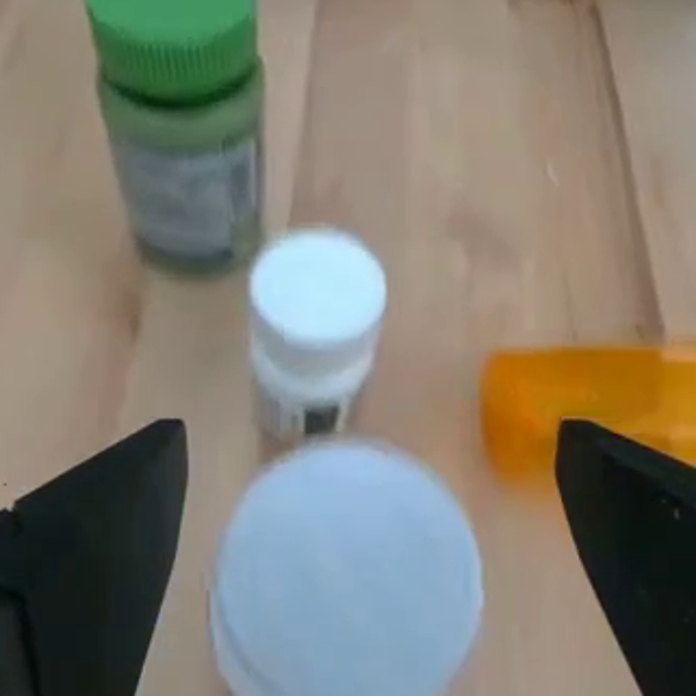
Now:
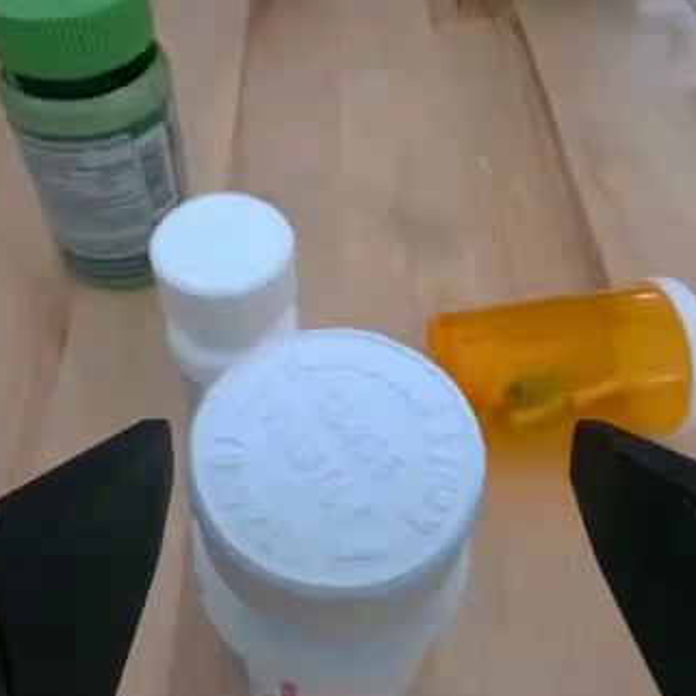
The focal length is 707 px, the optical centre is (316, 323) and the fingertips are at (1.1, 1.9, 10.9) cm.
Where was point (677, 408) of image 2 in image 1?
out of view
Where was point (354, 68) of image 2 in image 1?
[427, 47]
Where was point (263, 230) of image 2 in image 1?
[357, 279]
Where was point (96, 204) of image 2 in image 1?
[181, 206]
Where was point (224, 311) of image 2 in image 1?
[315, 354]
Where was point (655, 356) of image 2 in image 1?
out of view
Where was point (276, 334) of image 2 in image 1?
[353, 373]
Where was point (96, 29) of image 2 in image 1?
[205, 51]
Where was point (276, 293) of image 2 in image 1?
[364, 339]
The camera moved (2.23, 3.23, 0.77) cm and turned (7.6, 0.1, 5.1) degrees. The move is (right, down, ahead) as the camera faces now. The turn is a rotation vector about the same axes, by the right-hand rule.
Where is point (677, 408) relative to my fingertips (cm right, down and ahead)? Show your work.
Match in image 1: out of view, so can't triangulate
Depth ≈ 18.4 cm
Right of the camera = (x - centre x) · depth / focal length = (677 - 316) · 18.4 / 707 = 9.4 cm
Down from the camera = (y - centre y) · depth / focal length = (408 - 323) · 18.4 / 707 = 2.2 cm
From the fingertips = (right, down, depth) - fingertips = (9.4, 2.2, 18.4) - (1.1, 1.9, 10.9) = (8.3, 0.3, 7.5) cm
Between the fingers? no
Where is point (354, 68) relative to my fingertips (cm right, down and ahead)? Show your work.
Match in image 1: (427, 47)
Lens distortion: small
Without the rotation = (427, 47) rotated by (-7.6, -0.1, -5.1) degrees = (401, 142)
Disparity in y = 142 - 68 = 74 px
Pixels from centre = 142 - 323 = -181 px
Depth = (focal length · move down - pixels from centre · move ahead) / disparity = (707 · 3.23 - (-181) · 0.77) / 74 = (2283.61 - (-139.37)) / 74 = 2422.98 / 74 = 32.7 cm
Right of the camera = (x - centre x) · depth / focal length = (354 - 316) · 32.7 / 707 = 1.8 cm
Down from the camera = (y - centre y) · depth / focal length = (68 - 323) · 32.7 / 707 = -11.8 cm
From the fingertips = (right, down, depth) - fingertips = (1.8, -11.8, 32.7) - (1.1, 1.9, 10.9) = (0.7, -13.7, 21.8) cm
Between the fingers? no
